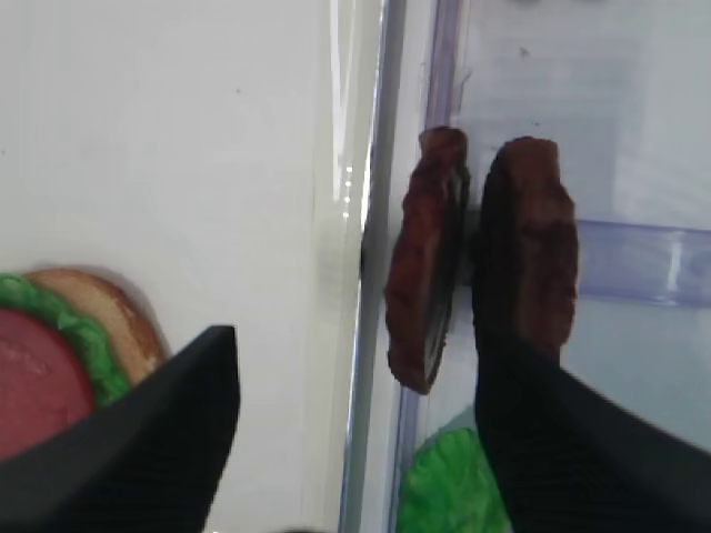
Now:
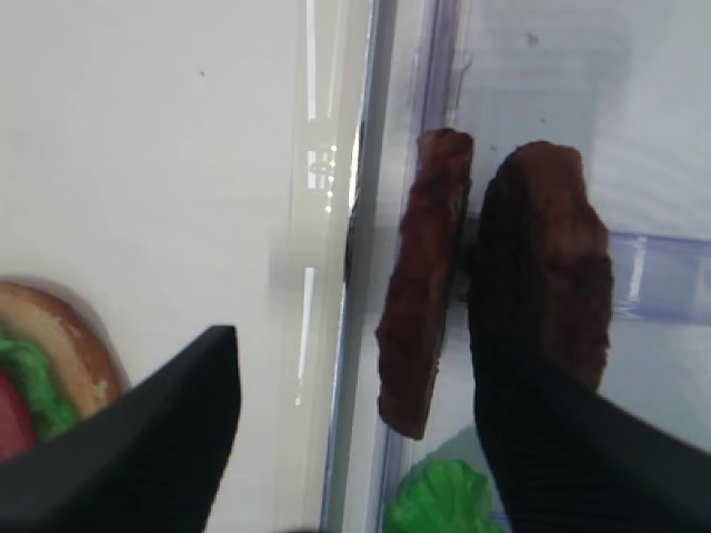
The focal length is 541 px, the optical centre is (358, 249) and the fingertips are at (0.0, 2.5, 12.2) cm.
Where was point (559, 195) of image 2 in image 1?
[534, 176]
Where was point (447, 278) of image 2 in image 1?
[445, 252]
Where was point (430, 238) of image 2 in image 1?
[426, 211]
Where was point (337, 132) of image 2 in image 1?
[353, 140]
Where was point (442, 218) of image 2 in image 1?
[436, 195]
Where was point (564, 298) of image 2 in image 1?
[537, 257]
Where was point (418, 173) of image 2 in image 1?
[417, 163]
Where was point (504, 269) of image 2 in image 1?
[496, 246]
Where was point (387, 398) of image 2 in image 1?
[394, 350]
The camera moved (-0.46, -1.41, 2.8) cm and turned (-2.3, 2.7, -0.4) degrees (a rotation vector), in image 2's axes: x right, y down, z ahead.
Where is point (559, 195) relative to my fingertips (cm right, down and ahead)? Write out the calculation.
Match in image 1: (534, 176)
Lens distortion: small
Corrected for the turn = (534, 176) rotated by (2.3, -2.7, 0.4) degrees = (508, 156)
Parallax in x = 508 - 559 = -51 px
Pixels from centre = 508 - 358 = 150 px
Depth = (focal length * move right - pixels from centre * move ahead) / parallax = (541 * (-0.46) - 150 * 2.8) / (-51) = (-248.86 - 420) / (-51) = -668.86 / (-51) = 13.1 cm
Right of the camera = (x - centre x) * depth / focal length = (559 - 358) * 13.1 / 541 = 4.9 cm
Down from the camera = (y - centre y) * depth / focal length = (195 - 249) * 13.1 / 541 = -1.3 cm
From the fingertips = (right, down, depth) - fingertips = (4.9, -1.3, 13.1) - (0.0, 2.5, 12.2) = (4.9, -3.8, 0.9) cm
Between the fingers? no
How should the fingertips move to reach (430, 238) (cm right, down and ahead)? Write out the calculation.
Match in image 1: (426, 211)
Lens distortion: small
Corrected for the turn = (426, 211) rotated by (2.3, -2.7, 0.4) degrees = (401, 190)
Parallax in y = 190 - 238 = -48 px
Pixels from centre = 190 - 249 = -59 px
Depth = (focal length * move down - pixels from centre * move ahead) / parallax = (541 * (-1.41) - (-59) * 2.8) / (-48) = (-762.81 - (-165.2)) / (-48) = -597.61 / (-48) = 12.5 cm
Right of the camera = (x - centre x) * depth / focal length = (430 - 358) * 12.5 / 541 = 1.7 cm
Down from the camera = (y - centre y) * depth / focal length = (238 - 249) * 12.5 / 541 = -0.3 cm
From the fingertips = (right, down, depth) - fingertips = (1.7, -0.3, 12.5) - (0.0, 2.5, 12.2) = (1.7, -2.8, 0.3) cm
Between the fingers? no
